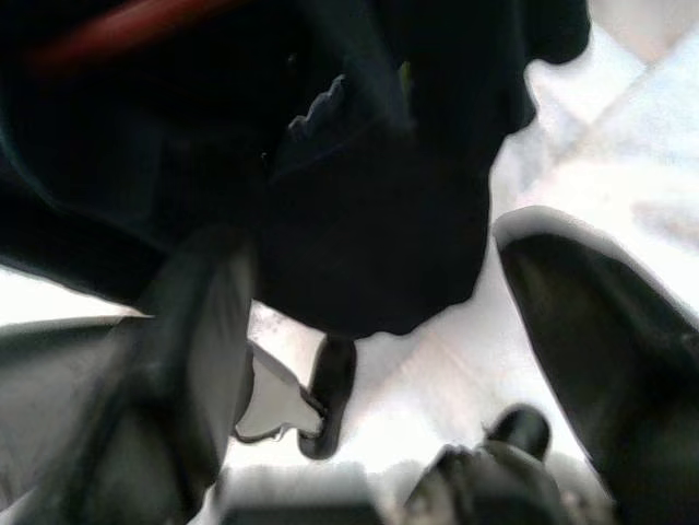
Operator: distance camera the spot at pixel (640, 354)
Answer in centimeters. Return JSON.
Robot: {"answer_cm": 6.1}
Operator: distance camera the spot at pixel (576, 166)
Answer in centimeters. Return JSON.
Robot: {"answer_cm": 68.2}
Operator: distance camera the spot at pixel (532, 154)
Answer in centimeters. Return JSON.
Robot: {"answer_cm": 70.2}
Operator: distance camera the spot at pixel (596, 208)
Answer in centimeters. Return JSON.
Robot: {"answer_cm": 64.9}
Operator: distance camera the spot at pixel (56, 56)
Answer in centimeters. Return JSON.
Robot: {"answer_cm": 12.5}
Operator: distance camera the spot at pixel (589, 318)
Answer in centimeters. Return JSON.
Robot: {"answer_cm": 7.0}
